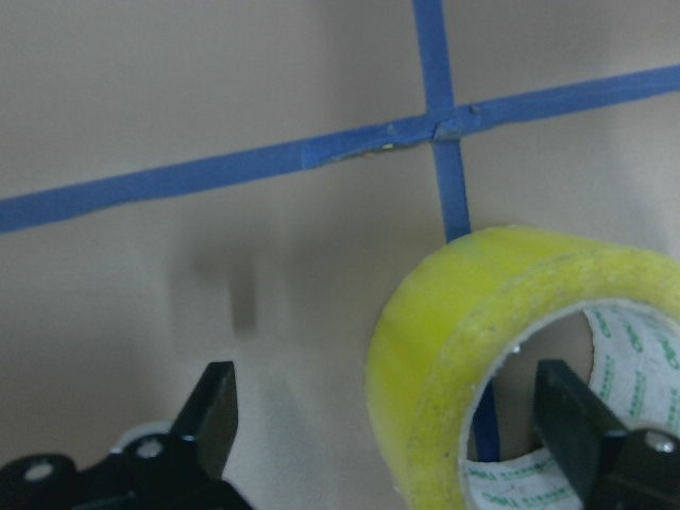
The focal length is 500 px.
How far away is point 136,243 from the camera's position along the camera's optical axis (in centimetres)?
15.6

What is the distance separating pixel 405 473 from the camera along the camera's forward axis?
136 mm

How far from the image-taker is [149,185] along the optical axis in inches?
6.06

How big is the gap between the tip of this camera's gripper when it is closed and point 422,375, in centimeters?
2.7

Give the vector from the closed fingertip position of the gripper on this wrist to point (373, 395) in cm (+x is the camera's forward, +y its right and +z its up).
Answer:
(0.6, -0.3, -0.9)

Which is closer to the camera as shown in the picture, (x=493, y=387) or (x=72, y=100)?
(x=72, y=100)

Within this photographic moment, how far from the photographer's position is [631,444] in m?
0.101

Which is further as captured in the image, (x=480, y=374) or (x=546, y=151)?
(x=546, y=151)

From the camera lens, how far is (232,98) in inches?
6.06

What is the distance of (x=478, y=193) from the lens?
0.579 ft

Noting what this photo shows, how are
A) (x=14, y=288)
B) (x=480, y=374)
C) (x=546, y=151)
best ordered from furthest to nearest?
(x=546, y=151), (x=14, y=288), (x=480, y=374)

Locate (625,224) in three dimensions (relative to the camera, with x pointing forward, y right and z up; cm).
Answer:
(19.1, 10.7, 1.1)

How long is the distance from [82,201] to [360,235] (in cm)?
8.8

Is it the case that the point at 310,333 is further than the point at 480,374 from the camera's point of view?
Yes

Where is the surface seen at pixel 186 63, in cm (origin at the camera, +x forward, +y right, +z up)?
(15.0, -4.9, 5.7)

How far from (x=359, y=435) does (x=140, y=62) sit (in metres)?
0.145

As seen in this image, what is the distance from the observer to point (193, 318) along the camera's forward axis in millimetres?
164

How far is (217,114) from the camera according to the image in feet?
0.505

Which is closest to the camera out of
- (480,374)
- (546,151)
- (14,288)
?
(480,374)

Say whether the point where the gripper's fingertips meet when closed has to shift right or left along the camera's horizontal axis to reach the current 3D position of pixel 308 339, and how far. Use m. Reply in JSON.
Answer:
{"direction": "left", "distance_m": 0.025}

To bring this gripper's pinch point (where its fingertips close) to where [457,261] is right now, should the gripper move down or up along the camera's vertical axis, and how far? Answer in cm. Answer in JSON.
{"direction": "up", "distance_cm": 3.6}

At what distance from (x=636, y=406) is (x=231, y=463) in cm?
14.6

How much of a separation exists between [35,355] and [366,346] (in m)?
0.107

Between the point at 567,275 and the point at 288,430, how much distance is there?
109 mm

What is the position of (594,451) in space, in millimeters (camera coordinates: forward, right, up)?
(109, 54, -44)

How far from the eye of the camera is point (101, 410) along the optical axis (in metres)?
0.164
